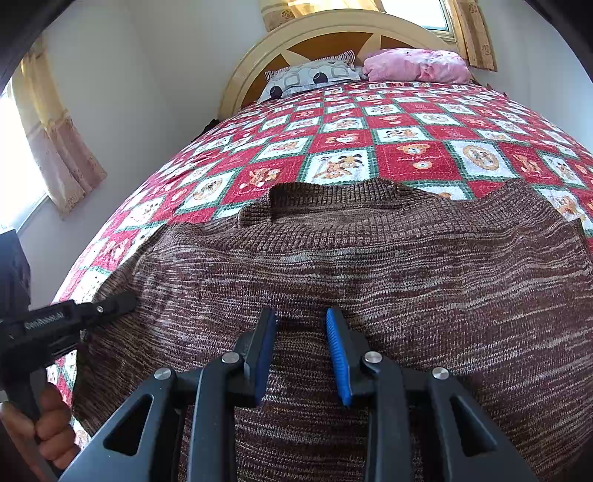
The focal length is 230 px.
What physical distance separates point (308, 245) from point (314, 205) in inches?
2.67

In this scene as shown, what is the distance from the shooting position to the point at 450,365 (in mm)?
73

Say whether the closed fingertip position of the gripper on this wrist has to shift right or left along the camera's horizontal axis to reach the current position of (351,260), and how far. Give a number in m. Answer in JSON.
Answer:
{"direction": "right", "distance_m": 0.029}

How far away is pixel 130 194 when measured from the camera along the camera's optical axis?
121.6cm

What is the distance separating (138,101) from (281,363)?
207.7 centimetres

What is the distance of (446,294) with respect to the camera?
0.097 metres

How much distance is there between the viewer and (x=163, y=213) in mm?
327

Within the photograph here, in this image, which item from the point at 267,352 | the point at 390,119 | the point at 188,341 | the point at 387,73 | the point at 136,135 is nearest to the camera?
the point at 267,352

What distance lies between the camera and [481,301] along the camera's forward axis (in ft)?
0.282

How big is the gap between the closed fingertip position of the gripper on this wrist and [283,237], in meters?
0.059

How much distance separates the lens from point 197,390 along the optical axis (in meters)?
0.060

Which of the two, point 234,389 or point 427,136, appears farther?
point 427,136

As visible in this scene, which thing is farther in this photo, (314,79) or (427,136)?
(314,79)

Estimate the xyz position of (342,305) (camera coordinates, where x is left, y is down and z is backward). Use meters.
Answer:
(-0.023, 0.026, -0.116)

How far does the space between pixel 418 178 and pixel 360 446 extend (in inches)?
8.85

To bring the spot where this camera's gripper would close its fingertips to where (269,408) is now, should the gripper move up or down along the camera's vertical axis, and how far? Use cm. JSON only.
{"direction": "down", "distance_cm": 3.4}

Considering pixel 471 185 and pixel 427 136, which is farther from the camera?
pixel 427 136

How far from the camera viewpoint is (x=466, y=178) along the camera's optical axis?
181 millimetres

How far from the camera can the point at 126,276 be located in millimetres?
179

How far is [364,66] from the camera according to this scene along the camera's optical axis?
867 mm

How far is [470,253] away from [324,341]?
100mm

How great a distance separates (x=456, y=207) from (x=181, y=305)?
0.700 feet

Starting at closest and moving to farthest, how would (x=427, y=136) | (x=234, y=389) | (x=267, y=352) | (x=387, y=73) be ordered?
1. (x=234, y=389)
2. (x=267, y=352)
3. (x=427, y=136)
4. (x=387, y=73)

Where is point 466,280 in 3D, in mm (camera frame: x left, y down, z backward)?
(-90, 13, -98)

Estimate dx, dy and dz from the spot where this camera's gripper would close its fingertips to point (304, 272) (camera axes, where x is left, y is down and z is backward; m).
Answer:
(-0.002, -0.026, -0.002)

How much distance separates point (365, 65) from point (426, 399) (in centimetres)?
135.4

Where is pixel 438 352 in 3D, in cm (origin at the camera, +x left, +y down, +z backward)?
(-6.1, 4.2, -7.9)
